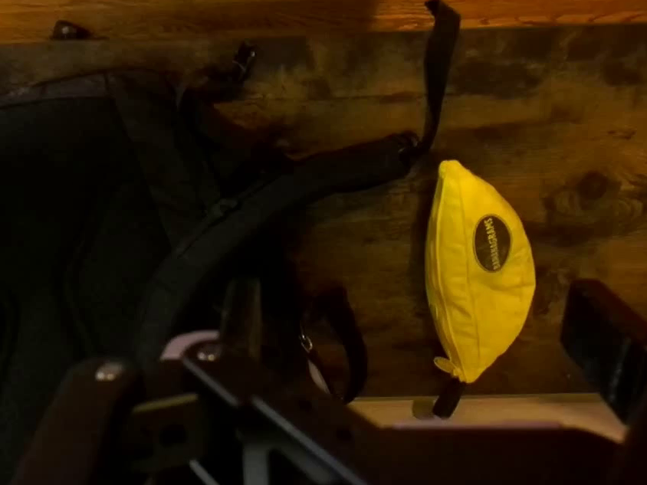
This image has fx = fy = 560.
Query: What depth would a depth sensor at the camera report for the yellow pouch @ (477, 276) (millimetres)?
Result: 472 millimeters
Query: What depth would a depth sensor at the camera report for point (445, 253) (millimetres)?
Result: 469 millimeters
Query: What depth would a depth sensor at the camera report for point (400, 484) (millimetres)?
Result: 71 millimeters
